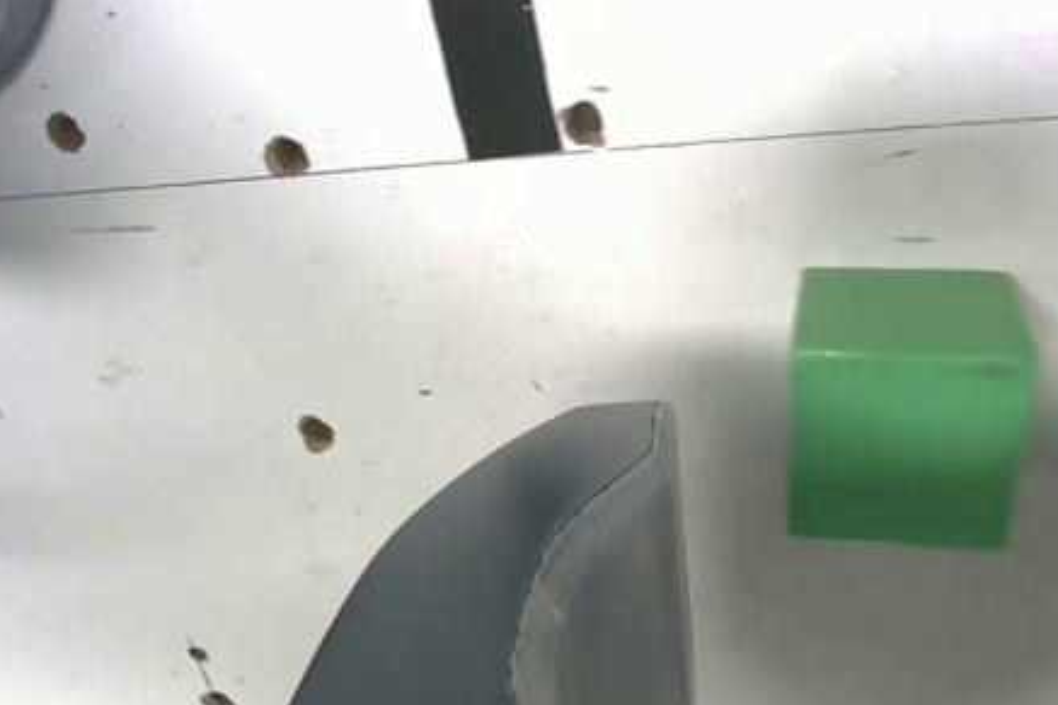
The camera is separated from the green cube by 16 cm.
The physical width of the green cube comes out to 4 cm.
